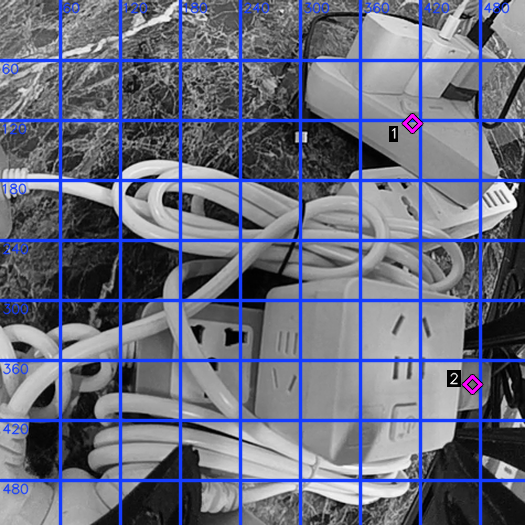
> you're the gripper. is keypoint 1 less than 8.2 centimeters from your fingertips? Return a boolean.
false
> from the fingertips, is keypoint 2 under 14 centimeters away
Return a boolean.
true
